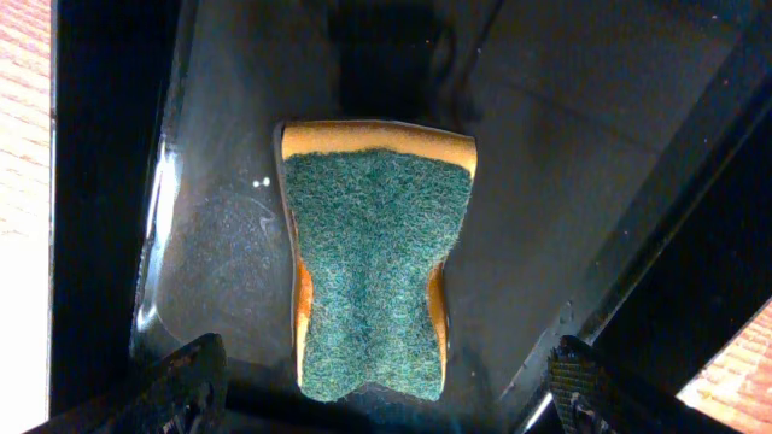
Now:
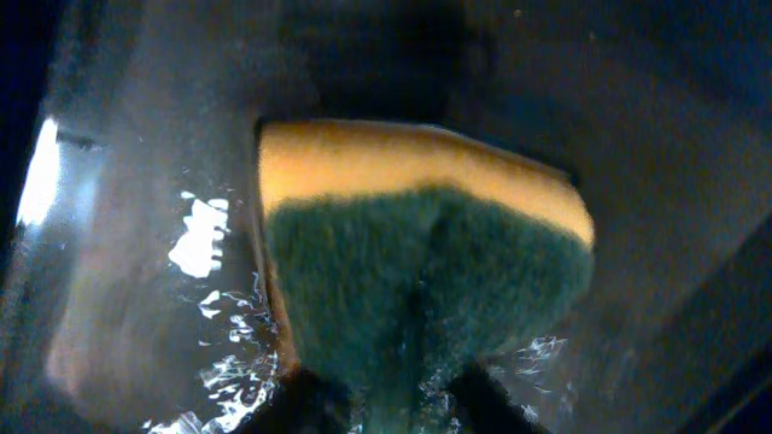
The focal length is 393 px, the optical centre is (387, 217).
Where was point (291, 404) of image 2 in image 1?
on the gripper
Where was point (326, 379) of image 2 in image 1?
on the gripper
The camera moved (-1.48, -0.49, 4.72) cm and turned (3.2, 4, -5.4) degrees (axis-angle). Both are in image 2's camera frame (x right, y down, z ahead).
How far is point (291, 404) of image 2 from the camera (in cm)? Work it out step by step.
In image 1: it moves with the camera, so can't triangulate
Estimated depth ≈ 6.2 cm
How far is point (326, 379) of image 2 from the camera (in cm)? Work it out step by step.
In image 1: it moves with the camera, so can't triangulate
Estimated depth ≈ 7.8 cm
